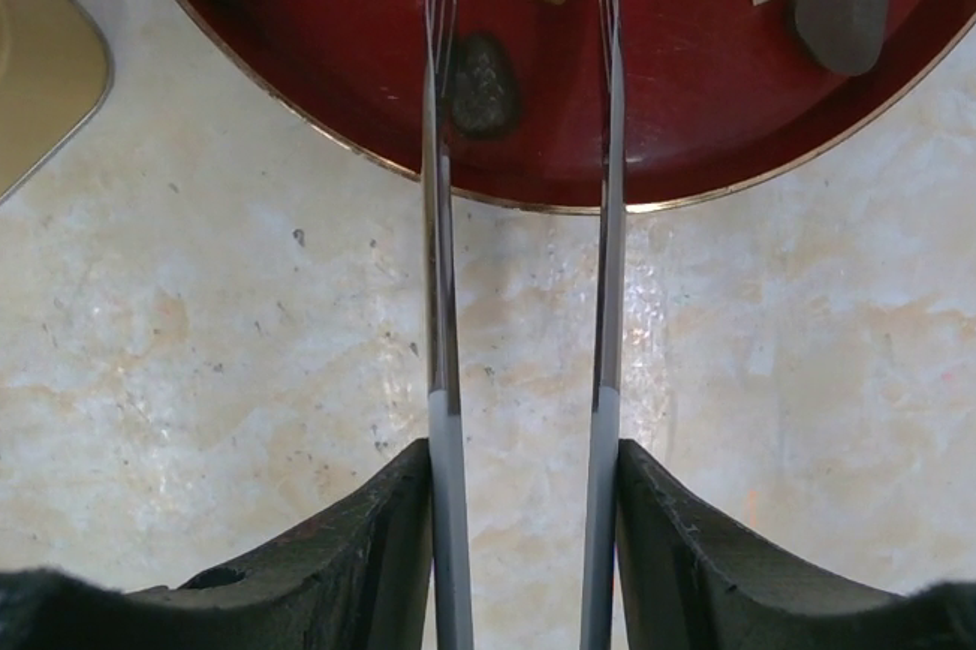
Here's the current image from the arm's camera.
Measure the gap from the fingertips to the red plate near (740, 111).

Looks like 6.0 in.

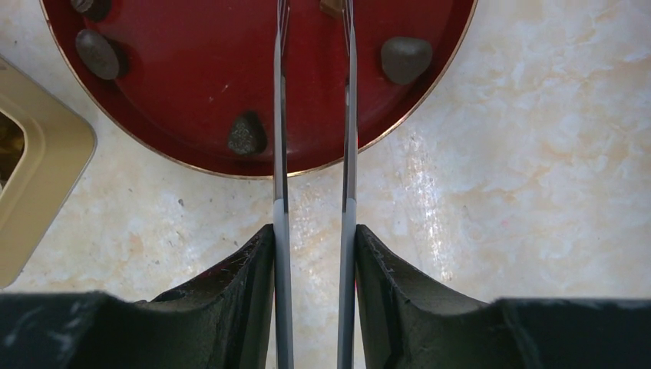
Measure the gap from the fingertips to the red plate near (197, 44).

Looks like 7.3 in.

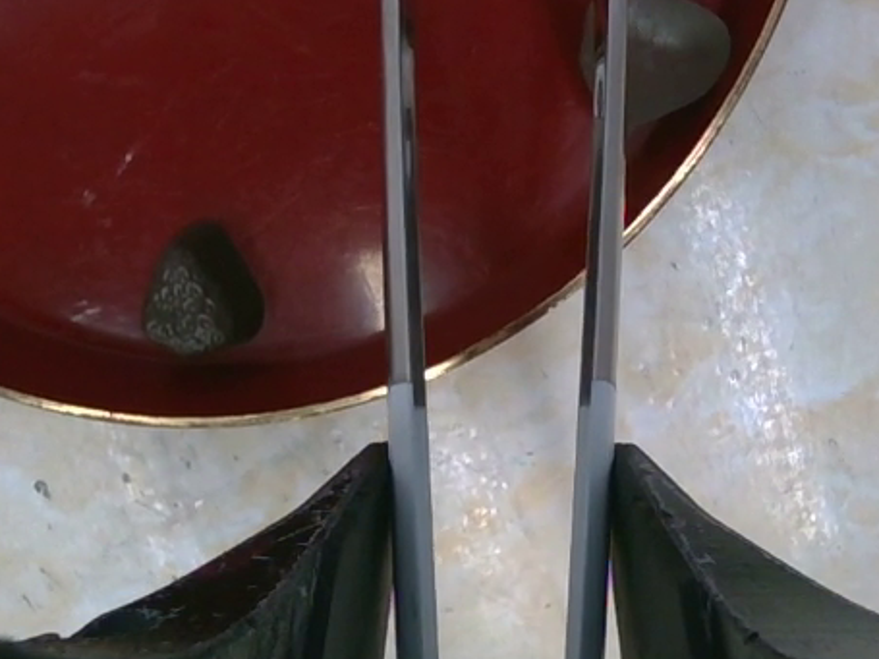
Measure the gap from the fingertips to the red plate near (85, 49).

Looks like 6.3 in.

